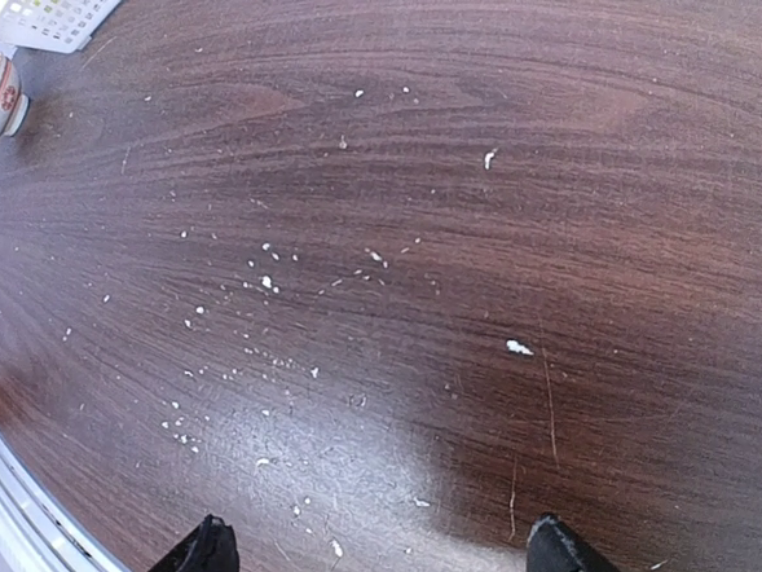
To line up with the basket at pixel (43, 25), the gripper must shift left.
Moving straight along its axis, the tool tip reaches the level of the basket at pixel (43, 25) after 0.261 m.
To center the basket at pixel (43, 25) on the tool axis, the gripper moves 0.287 m left and 0.211 m up.
